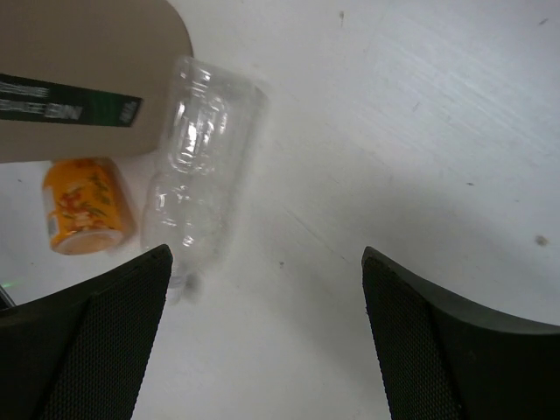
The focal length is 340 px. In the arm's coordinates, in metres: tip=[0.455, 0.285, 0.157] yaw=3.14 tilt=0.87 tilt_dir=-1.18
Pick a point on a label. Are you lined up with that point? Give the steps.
Label: pixel (28, 100)
Where the gripper would land, going straight down: (344, 220)
Offset right in the image: about -0.148 m
Offset up in the image: about 0.077 m
Image right, in the arm's axes = (cos(yaw), sin(yaw)) = (cos(3.14), sin(3.14)) = (-1.000, 0.002)
Image up, in the arm's axes = (-sin(yaw), cos(yaw)) = (-0.002, -1.000)
Move = offset right * image right + offset up * image up = -0.148 * (-1.000, 0.002) + 0.077 * (-0.002, -1.000) = (0.148, -0.077) m
Target = tip + move = (0.455, 0.285) + (0.148, -0.077) = (0.603, 0.208) m
Length of the move = sqrt(0.148^2 + (-0.077)^2) = 0.167 m
Lined up (within 0.02 m)? 0.167 >= 0.02, so no
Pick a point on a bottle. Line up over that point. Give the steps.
Bottle: pixel (213, 109)
Where the gripper would land, going straight down: (344, 220)
Offset right in the image: about -0.119 m
Offset up in the image: about 0.094 m
Image right, in the arm's axes = (cos(yaw), sin(yaw)) = (cos(3.14), sin(3.14)) = (-1.000, 0.002)
Image up, in the arm's axes = (-sin(yaw), cos(yaw)) = (-0.002, -1.000)
Move = offset right * image right + offset up * image up = -0.119 * (-1.000, 0.002) + 0.094 * (-0.002, -1.000) = (0.119, -0.094) m
Target = tip + move = (0.455, 0.285) + (0.119, -0.094) = (0.574, 0.191) m
Length of the move = sqrt(0.119^2 + (-0.094)^2) = 0.152 m
Lined up before the move (within 0.02 m)? 0.152 >= 0.02, so no
